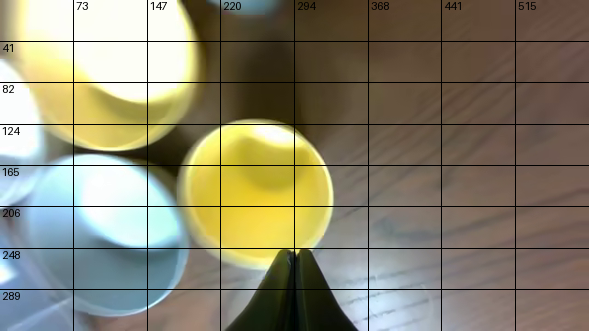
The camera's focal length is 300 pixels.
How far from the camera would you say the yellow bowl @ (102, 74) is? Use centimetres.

23.0 cm

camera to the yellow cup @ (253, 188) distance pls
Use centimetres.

22.9 cm

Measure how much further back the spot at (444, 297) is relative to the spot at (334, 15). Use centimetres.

3.4 cm

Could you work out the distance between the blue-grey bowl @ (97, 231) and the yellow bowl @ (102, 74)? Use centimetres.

13.3 cm

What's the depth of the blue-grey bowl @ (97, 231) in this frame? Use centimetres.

25.6 cm

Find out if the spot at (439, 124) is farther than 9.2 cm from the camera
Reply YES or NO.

YES

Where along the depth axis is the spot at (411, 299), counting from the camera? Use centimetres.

24.4 cm

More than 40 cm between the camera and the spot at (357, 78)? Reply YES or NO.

NO

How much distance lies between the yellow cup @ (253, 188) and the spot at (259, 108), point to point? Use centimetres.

6.1 cm

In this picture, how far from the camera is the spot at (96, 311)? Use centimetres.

22.5 cm

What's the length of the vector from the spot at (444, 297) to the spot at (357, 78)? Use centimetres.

18.9 cm

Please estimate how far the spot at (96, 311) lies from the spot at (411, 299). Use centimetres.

24.8 cm

